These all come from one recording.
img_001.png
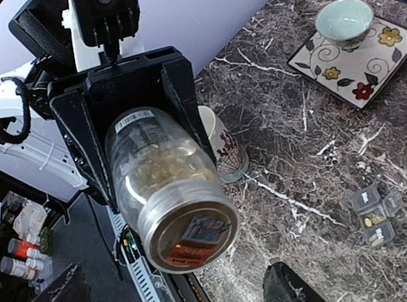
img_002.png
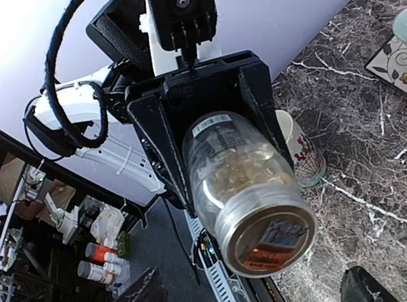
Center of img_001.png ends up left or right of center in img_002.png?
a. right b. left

a

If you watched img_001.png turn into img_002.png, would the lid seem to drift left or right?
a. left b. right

b

